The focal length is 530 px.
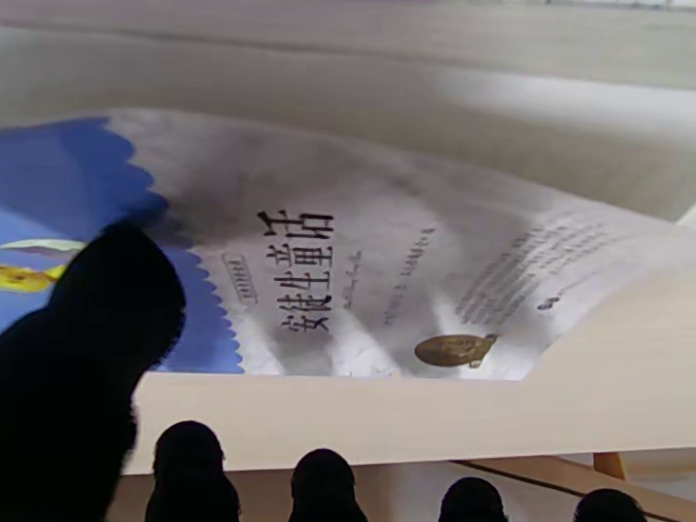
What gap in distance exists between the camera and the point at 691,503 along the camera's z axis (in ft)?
1.19

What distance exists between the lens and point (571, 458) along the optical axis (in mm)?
389

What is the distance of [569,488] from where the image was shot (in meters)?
0.38

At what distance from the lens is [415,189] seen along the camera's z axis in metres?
0.12

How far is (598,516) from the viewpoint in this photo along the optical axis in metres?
0.11

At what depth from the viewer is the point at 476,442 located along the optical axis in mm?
331

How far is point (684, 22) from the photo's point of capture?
0.281 ft
